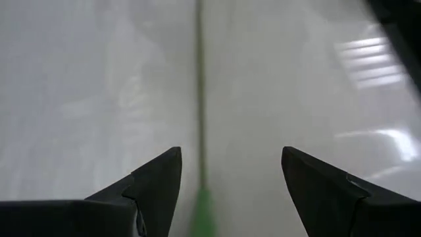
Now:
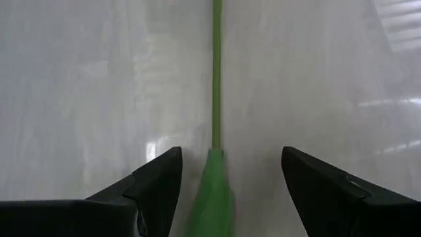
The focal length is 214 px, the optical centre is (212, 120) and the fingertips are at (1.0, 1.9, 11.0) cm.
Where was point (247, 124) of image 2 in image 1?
[231, 161]
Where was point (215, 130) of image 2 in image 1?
[201, 170]
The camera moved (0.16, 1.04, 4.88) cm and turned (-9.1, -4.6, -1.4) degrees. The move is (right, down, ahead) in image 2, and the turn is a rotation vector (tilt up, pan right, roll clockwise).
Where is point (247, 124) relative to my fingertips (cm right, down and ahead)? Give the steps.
Match in image 1: (231, 161)
Lens distortion: small
Without the rotation = (231, 161) rotated by (9.1, 4.6, 1.4) degrees = (247, 127)
Parallax in y = 127 - 124 = 3 px, too small to triangulate
Depth ≈ 11.8 cm
Right of the camera = (x - centre x) * depth / focal length = (247 - 212) * 11.8 / 214 = 1.9 cm
Down from the camera = (y - centre y) * depth / focal length = (124 - 120) * 11.8 / 214 = 0.2 cm
Offset = (right, down, depth) - fingertips = (1.9, 0.2, 11.8) - (1.0, 1.9, 11.0) = (0.9, -1.7, 0.8) cm
Is that point where the fingertips would close? maybe
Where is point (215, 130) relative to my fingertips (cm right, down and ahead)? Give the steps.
Match in image 1: (201, 170)
Lens distortion: small
Without the rotation = (201, 170) rotated by (9.1, 4.6, 1.4) degrees = (218, 135)
Parallax in y = 135 - 130 = 5 px, too small to triangulate
Depth ≈ 11.8 cm
Right of the camera = (x - centre x) * depth / focal length = (215 - 212) * 11.8 / 214 = 0.2 cm
Down from the camera = (y - centre y) * depth / focal length = (130 - 120) * 11.8 / 214 = 0.6 cm
Offset = (right, down, depth) - fingertips = (0.2, 0.6, 11.8) - (1.0, 1.9, 11.0) = (-0.8, -1.3, 0.8) cm
Is that point where the fingertips would close? maybe
